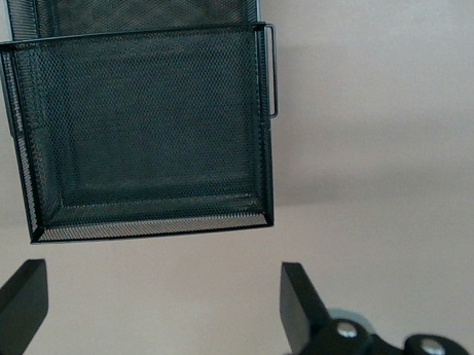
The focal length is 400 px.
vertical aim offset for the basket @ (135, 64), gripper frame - 9.9 centimetres up
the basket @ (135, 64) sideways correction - 6.1 centimetres left
